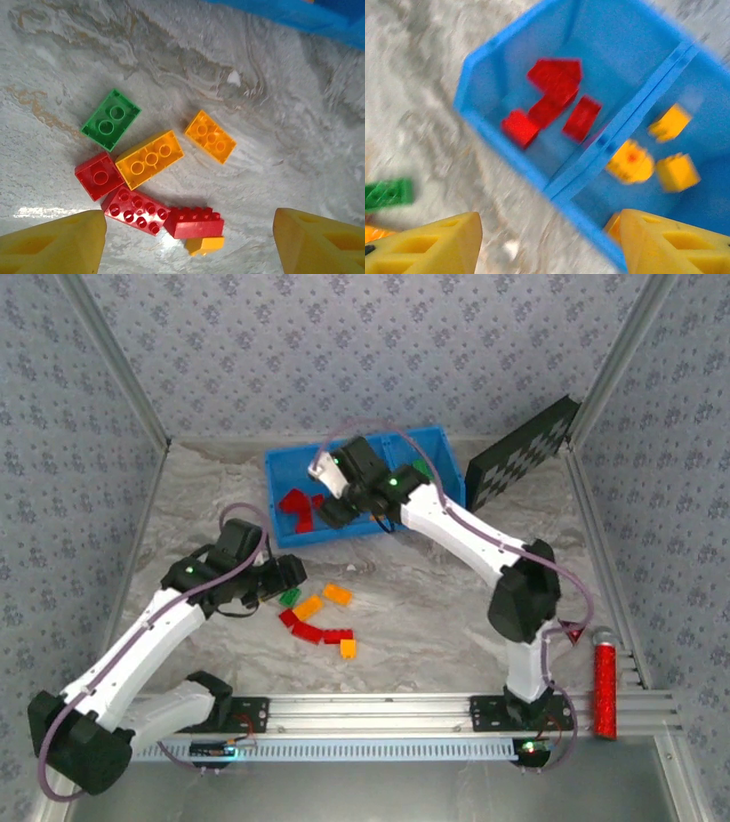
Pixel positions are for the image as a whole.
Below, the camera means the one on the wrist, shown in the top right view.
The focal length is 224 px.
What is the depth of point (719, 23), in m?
0.355
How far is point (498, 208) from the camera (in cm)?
28.1
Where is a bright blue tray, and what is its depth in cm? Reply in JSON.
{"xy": [616, 63], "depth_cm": 33.9}
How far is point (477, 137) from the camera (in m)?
0.301
